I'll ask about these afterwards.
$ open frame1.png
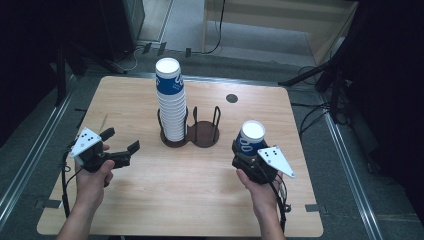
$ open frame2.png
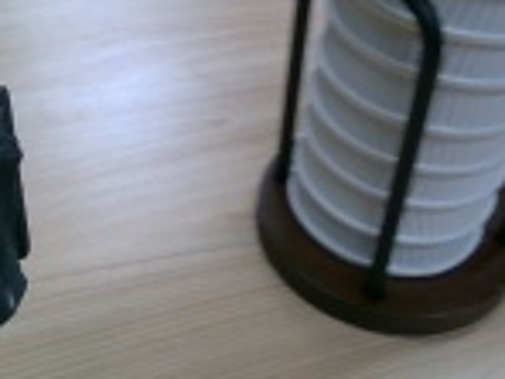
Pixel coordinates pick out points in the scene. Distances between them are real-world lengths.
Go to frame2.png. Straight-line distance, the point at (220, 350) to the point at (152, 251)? 4.9 centimeters
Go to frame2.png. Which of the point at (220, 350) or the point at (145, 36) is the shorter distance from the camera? the point at (220, 350)
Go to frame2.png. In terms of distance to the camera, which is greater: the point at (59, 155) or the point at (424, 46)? the point at (59, 155)
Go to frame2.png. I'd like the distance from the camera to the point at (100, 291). 26.5 centimeters
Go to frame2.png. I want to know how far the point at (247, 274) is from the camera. 27.8 centimeters
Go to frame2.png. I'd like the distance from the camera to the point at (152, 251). 28.2 centimeters
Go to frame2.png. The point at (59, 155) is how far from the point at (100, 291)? 7.5 centimeters
